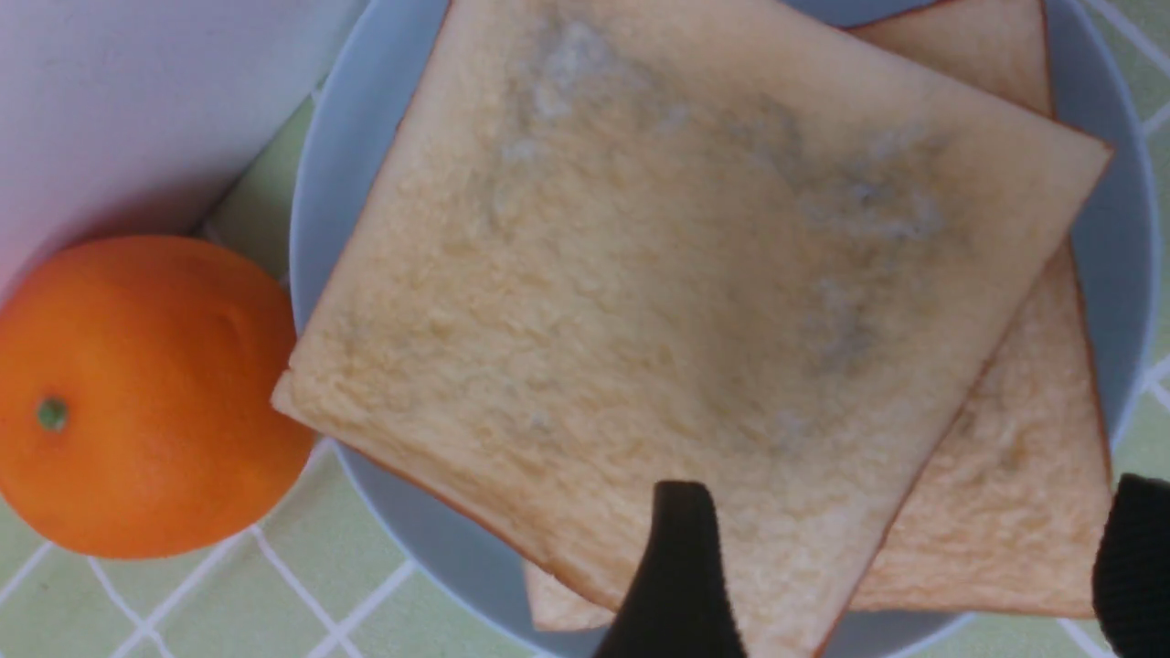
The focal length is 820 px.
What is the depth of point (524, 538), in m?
0.15
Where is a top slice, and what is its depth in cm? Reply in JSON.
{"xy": [675, 275], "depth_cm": 14.5}
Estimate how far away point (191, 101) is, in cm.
20.4
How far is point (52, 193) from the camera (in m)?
0.19
